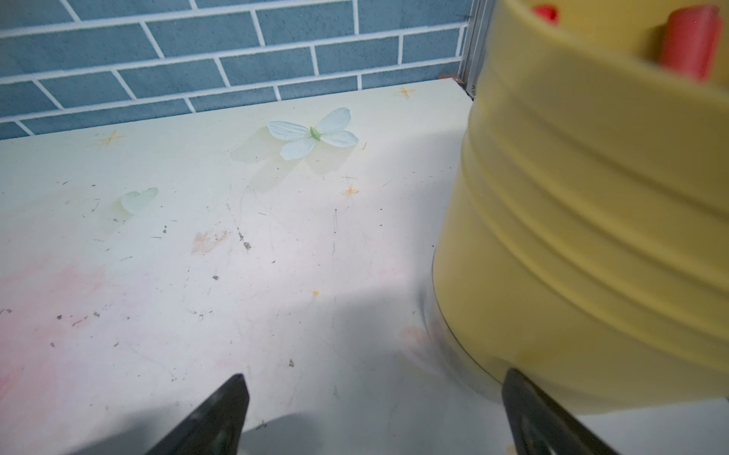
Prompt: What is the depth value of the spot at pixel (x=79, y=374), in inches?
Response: 6.3 in

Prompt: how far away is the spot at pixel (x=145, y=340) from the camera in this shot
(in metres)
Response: 0.172 m

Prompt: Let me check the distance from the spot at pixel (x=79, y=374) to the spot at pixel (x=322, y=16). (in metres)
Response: 0.390 m

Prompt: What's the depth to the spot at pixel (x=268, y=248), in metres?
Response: 0.211 m

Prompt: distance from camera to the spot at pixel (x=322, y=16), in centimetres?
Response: 31.7 cm

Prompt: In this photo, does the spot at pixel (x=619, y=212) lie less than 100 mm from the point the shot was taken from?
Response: Yep

